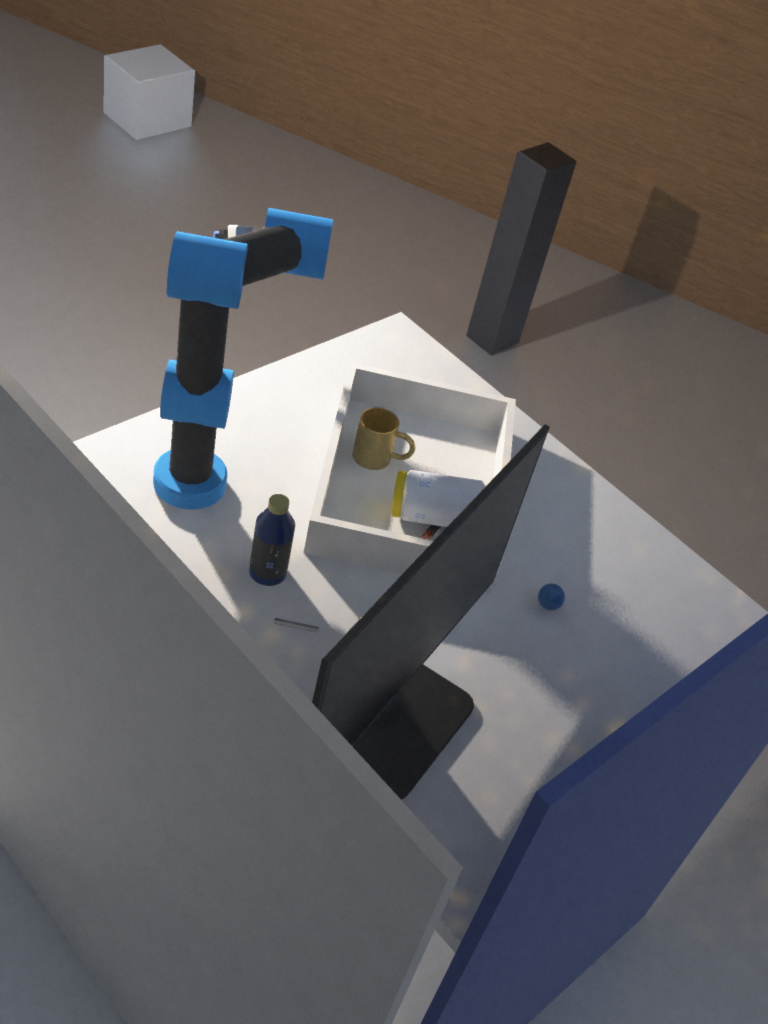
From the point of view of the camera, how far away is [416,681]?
1.729 m

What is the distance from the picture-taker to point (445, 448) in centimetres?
210.4

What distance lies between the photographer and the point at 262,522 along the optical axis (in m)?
1.744

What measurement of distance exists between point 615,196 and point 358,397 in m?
2.374

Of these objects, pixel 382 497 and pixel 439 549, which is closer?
pixel 439 549

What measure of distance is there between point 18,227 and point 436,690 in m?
2.767

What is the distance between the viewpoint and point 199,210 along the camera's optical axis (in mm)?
4141

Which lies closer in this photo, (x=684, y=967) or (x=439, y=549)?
(x=439, y=549)

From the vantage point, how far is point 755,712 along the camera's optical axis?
5.761 feet

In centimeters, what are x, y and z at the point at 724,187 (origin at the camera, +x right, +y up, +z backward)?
(112.9, 107.6, -398.1)

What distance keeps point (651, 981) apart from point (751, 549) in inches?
54.50

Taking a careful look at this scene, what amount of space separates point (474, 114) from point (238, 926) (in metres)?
3.336

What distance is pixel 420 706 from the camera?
66.90 inches

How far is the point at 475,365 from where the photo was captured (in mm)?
3803

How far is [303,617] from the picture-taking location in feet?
5.865

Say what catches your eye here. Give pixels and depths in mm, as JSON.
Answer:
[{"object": "jar", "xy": [432, 496], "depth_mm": 1893}, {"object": "bottle", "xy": [272, 542], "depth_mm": 1750}]

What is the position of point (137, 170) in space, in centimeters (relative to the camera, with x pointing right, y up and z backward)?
(-87.2, 120.8, -424.9)
